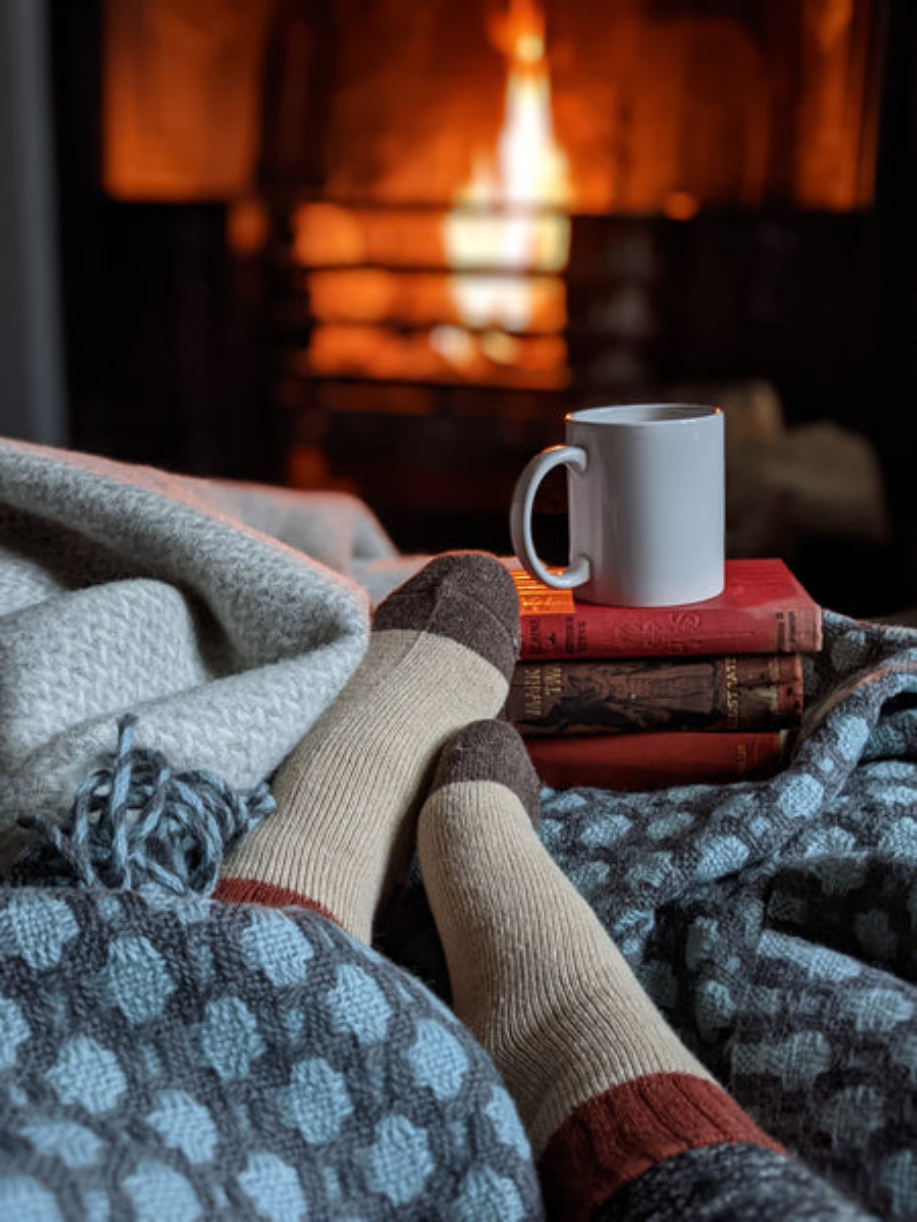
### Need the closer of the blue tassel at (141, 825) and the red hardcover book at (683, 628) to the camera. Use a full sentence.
Of the blue tassel at (141, 825) and the red hardcover book at (683, 628), the lower depth value goes to the blue tassel.

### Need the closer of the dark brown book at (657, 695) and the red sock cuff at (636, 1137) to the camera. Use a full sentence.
Of the dark brown book at (657, 695) and the red sock cuff at (636, 1137), the lower depth value goes to the red sock cuff.

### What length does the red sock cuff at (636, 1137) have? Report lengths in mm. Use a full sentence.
The real-world length of the red sock cuff at (636, 1137) comes to approximately 77 mm.

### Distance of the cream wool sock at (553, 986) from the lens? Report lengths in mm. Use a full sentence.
The depth of the cream wool sock at (553, 986) is 830 mm.

